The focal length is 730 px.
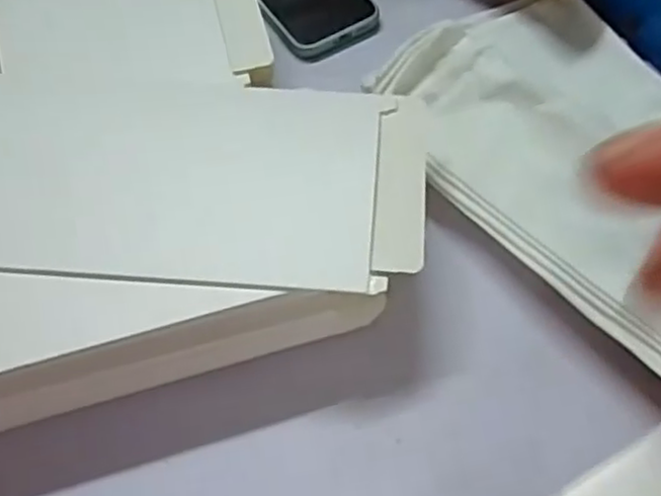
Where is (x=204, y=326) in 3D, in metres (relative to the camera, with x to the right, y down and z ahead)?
(-0.072, 0.045, 0.419)

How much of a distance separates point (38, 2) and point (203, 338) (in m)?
0.26

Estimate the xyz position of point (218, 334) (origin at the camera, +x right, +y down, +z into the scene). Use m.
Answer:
(-0.065, 0.050, 0.426)

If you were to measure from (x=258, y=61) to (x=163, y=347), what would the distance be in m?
0.19

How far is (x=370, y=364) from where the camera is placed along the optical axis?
438mm

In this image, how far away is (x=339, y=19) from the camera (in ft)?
1.85

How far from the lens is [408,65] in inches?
19.88

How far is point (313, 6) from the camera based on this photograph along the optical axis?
571 mm

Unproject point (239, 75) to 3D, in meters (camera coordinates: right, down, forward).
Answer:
(-0.058, -0.110, 0.460)

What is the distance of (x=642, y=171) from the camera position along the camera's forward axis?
0.382ft

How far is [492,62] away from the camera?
49.1 cm

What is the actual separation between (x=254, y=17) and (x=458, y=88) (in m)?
0.15

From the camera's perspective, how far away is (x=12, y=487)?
430mm

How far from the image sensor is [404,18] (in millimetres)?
581

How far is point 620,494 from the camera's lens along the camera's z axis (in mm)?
126
